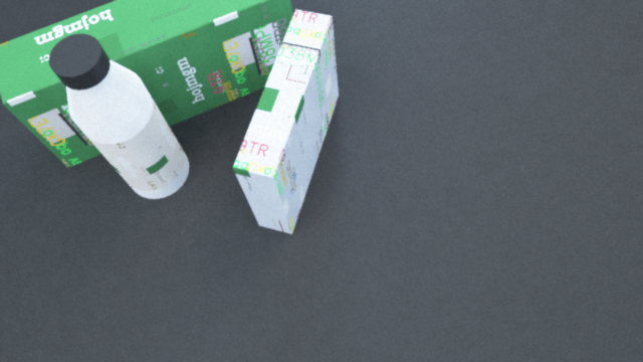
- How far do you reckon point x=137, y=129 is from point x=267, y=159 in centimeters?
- 9 cm
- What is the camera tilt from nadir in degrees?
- 26 degrees
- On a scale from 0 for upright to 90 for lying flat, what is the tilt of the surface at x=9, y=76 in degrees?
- 90 degrees
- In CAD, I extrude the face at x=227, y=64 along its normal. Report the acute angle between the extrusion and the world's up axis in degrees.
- 90 degrees
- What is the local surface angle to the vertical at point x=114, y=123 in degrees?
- 21 degrees
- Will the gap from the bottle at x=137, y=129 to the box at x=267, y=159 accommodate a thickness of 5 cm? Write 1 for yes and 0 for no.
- 1
